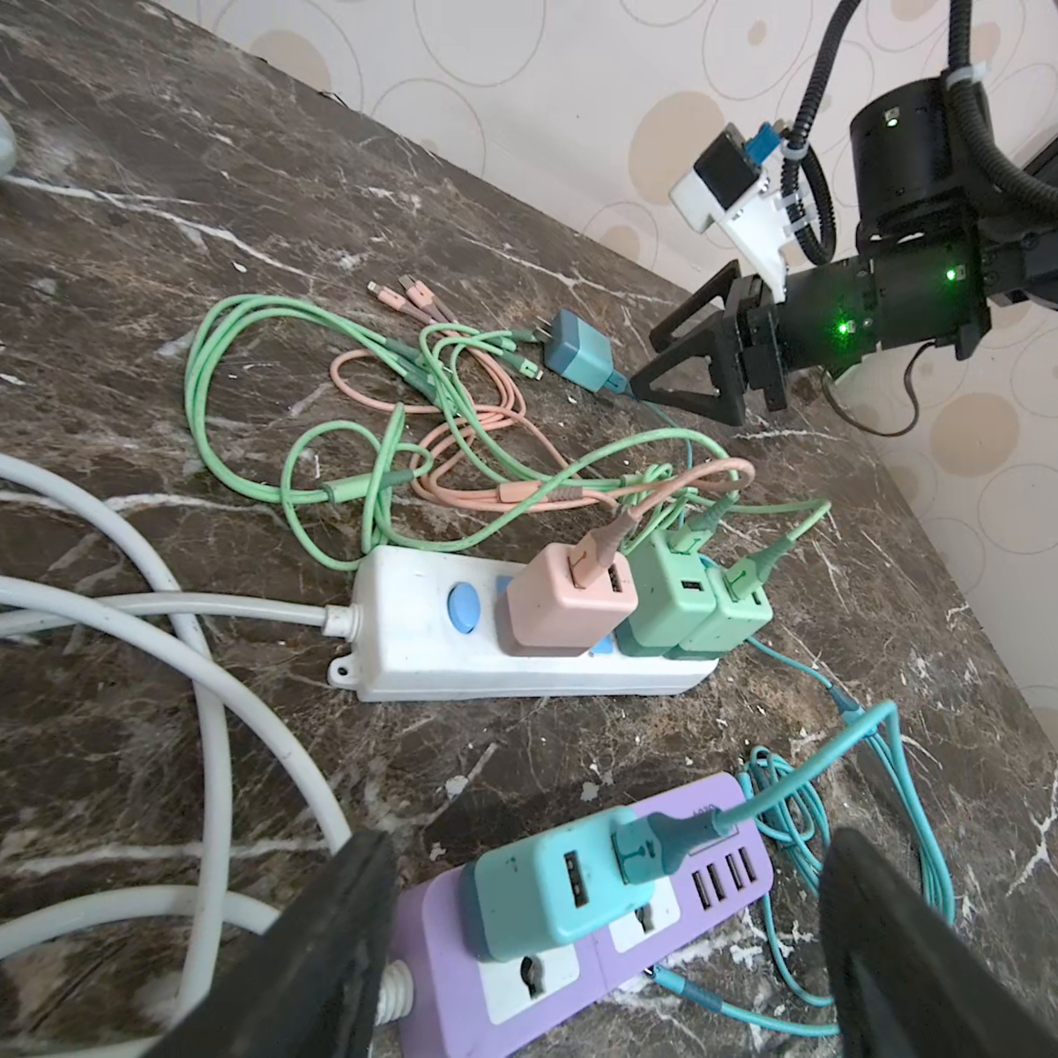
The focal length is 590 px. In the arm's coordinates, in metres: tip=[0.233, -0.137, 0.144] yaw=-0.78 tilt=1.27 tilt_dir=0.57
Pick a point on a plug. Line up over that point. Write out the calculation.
Plug: at (543, 890)
Going straight down, the gripper lands at: (327, 983)
Offset right in the picture ≈ 0.029 m
Offset up in the picture ≈ 0.013 m
Picture right, in the arm's axes = (cos(yaw), sin(yaw)) = (cos(-0.78), sin(-0.78)) = (0.711, -0.703)
Picture up, in the arm's axes = (-sin(yaw), cos(yaw)) = (0.703, 0.711)
Move = offset right · picture right + offset up · picture up = 0.029 · (0.711, -0.703) + 0.013 · (0.703, 0.711) = (0.030, -0.011) m
Goal = tip + move = (0.233, -0.137) + (0.030, -0.011) = (0.263, -0.148) m
Distance to move = √(0.030² + (-0.011)²) = 0.032 m
Lined up already (within 0.02 m)? 0.032 ≥ 0.02, so no
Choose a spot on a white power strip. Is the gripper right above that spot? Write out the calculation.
White power strip: at (431, 651)
Going straight down, the gripper lands at: (327, 983)
Offset right in the picture ≈ 0.002 m
Offset up in the picture ≈ 0.092 m
Picture right, in the arm's axes = (cos(yaw), sin(yaw)) = (cos(-0.78), sin(-0.78)) = (0.711, -0.703)
Picture up, in the arm's axes = (-sin(yaw), cos(yaw)) = (0.703, 0.711)
Move = offset right · picture right + offset up · picture up = 0.002 · (0.711, -0.703) + 0.092 · (0.703, 0.711) = (0.066, 0.064) m
Goal = tip + move = (0.233, -0.137) + (0.066, 0.064) = (0.299, -0.073) m
Distance to move = √(0.066² + 0.064²) = 0.092 m
Lined up (within 0.02 m)? 0.092 ≥ 0.02, so no
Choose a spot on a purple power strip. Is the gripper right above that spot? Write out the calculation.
Purple power strip: at (726, 875)
Going straight down, the gripper lands at: (327, 983)
Offset right in the picture ≈ 0.142 m
Offset up in the picture ≈ 0.040 m
Picture right, in the arm's axes = (cos(yaw), sin(yaw)) = (cos(-0.78), sin(-0.78)) = (0.711, -0.703)
Picture up, in the arm's axes = (-sin(yaw), cos(yaw)) = (0.703, 0.711)
Move = offset right · picture right + offset up · picture up = 0.142 · (0.711, -0.703) + 0.040 · (0.703, 0.711) = (0.129, -0.071) m
Goal = tip + move = (0.233, -0.137) + (0.129, -0.071) = (0.362, -0.208) m
Distance to move = √(0.129² + (-0.071)²) = 0.147 m
Lined up (within 0.02 m)? 0.147 ≥ 0.02, so no
